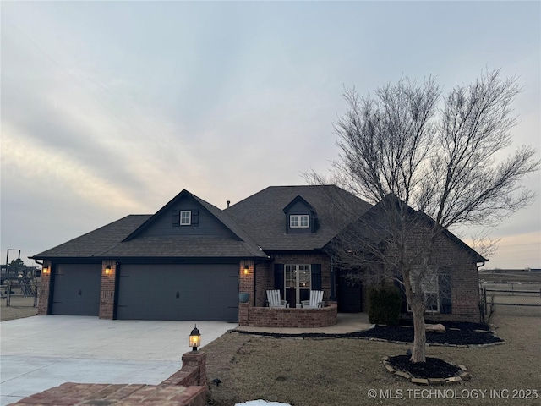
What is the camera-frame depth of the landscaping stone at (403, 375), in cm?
694.7
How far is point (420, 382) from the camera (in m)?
6.584
